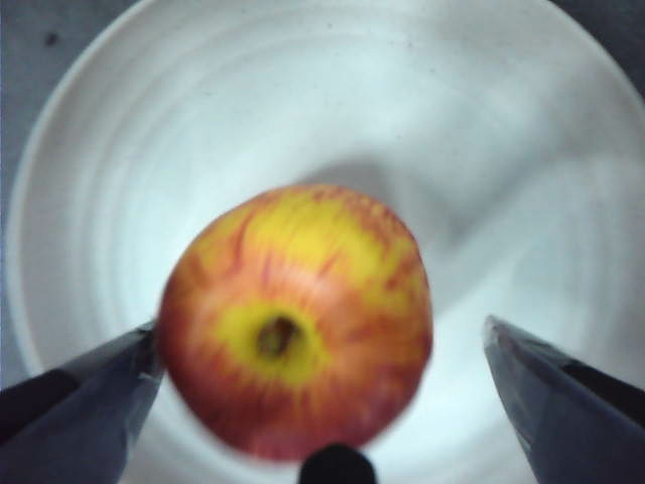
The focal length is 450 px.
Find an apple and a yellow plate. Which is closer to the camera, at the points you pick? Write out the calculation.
Apple: pixel (295, 379), depth ≈ 9.7 cm
Yellow plate: pixel (90, 161), depth ≈ 14.1 cm
Comparison: 9.7 < 14.1
Answer: apple
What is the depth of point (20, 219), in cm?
13.8
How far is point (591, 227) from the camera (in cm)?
13.9
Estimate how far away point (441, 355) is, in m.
0.16
